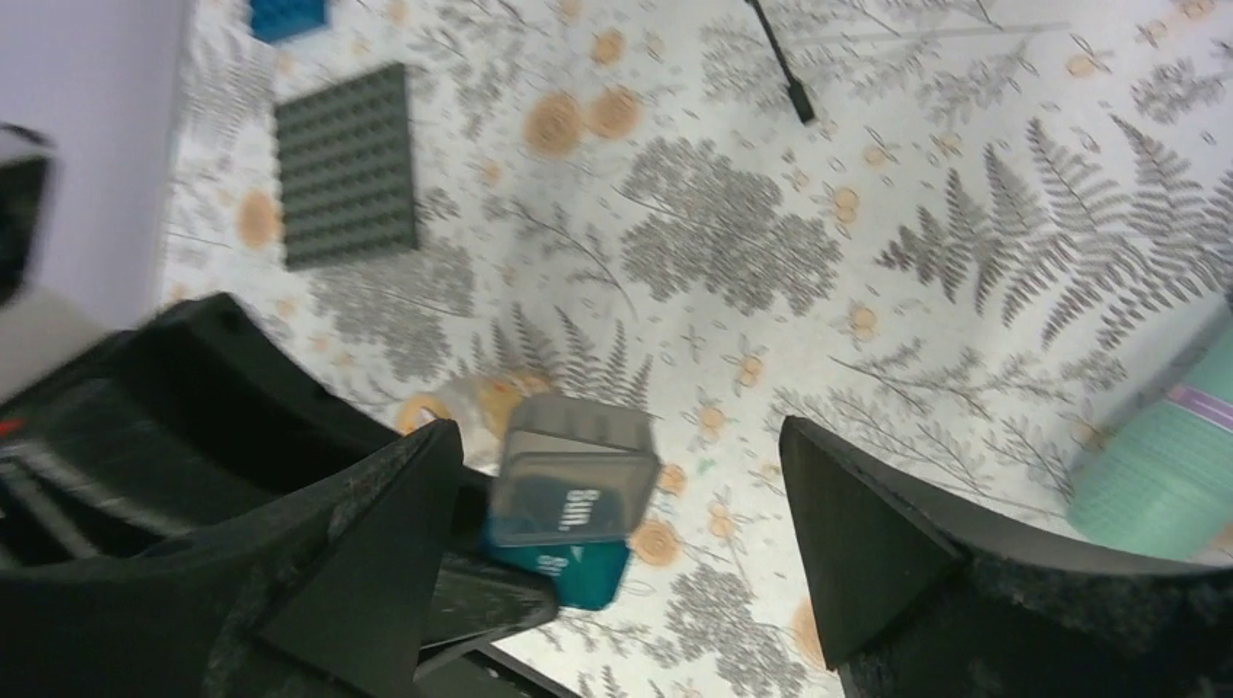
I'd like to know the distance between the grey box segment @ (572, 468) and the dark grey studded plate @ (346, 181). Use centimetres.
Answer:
Best guess: 37.9 centimetres.
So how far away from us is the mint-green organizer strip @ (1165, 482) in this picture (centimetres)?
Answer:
I'd estimate 23.1 centimetres.
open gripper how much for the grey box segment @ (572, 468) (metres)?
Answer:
Probably around 0.038 metres.
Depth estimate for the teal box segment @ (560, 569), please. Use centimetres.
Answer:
Its depth is about 16.7 centimetres.
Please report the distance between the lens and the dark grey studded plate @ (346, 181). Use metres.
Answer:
0.447 metres, roughly.
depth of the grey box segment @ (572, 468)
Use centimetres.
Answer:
About 15.3 centimetres from the camera.
